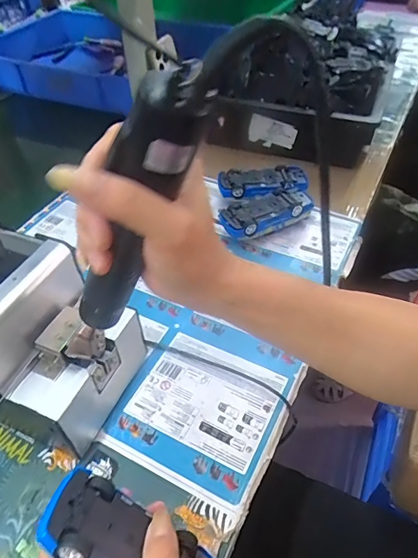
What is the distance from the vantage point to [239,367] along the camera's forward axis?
0.444 metres

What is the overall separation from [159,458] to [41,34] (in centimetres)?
124.9

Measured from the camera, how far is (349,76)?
75.2 centimetres

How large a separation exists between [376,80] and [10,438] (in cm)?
82.0

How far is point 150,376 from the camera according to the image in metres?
0.445

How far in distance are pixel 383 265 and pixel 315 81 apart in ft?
1.454

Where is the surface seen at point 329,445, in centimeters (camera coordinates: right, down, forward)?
(30.9, 42.8, 107.9)

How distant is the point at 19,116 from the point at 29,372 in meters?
0.897

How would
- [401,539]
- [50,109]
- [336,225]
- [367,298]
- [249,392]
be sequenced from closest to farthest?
[367,298], [249,392], [401,539], [336,225], [50,109]

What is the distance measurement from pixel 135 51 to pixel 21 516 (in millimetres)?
692

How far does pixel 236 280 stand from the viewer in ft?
0.900

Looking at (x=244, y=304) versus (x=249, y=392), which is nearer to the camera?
(x=244, y=304)

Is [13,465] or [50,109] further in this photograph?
[50,109]

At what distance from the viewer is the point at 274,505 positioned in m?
0.533

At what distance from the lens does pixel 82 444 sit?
39.3 centimetres

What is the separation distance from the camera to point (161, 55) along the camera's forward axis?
0.706 meters

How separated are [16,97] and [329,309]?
3.312 ft

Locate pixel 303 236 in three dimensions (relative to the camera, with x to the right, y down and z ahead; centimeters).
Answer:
(13.3, -6.0, 59.0)

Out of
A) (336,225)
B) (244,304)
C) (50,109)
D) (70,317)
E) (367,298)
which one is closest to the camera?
(244,304)

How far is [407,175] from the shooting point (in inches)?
50.72

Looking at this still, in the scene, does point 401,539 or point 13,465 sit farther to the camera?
point 401,539

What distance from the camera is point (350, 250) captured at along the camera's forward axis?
0.567 meters

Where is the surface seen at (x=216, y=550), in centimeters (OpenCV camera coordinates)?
(0.6, 21.3, 33.0)
